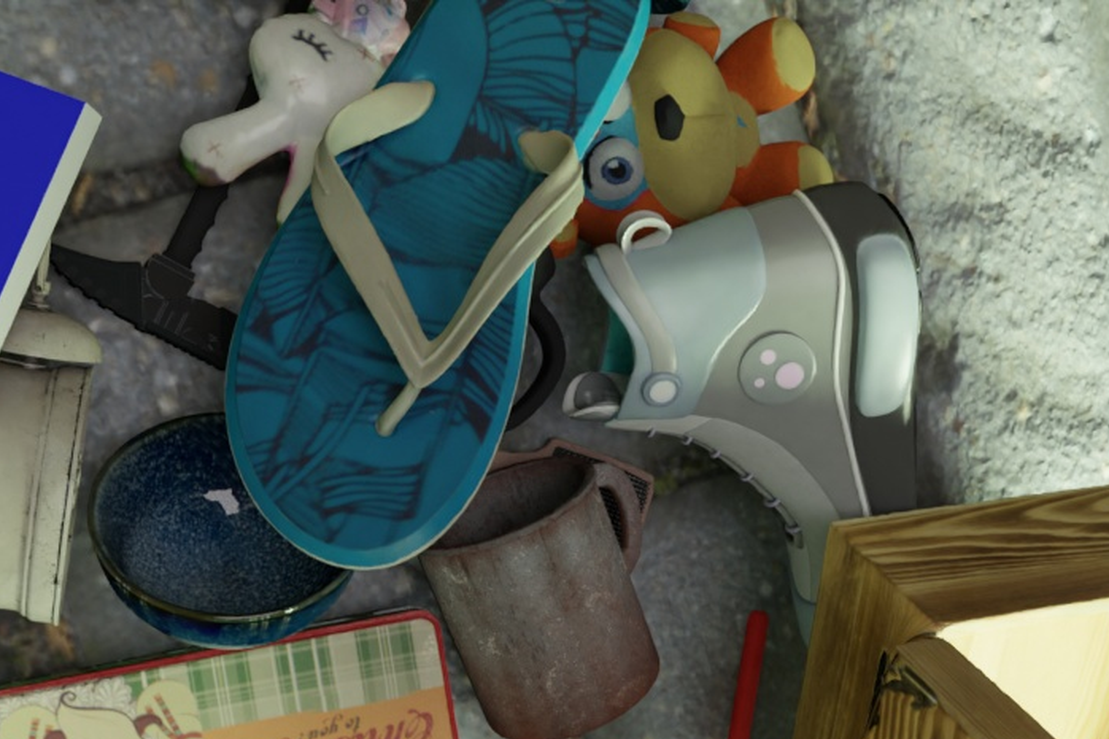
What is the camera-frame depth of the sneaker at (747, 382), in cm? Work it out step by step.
Edge pixels: (803, 190), (803, 636)
True size across the view ~ 21.3 cm
Size in the image = 636 - 190 = 446 px
Focal length ~ 1460 px
Depth = focal length * true size / size in the image = 1460 * 21.3 / 446 = 69.7 cm
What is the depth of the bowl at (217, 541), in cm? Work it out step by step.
Edge pixels: (127, 440), (288, 636)
True size across the view ~ 10.8 cm
Size in the image = sqrt((288 - 127)**2 + (636 - 440)**2) = 254 px
Depth = focal length * true size / size in the image = 1460 * 10.8 / 254 = 62.1 cm
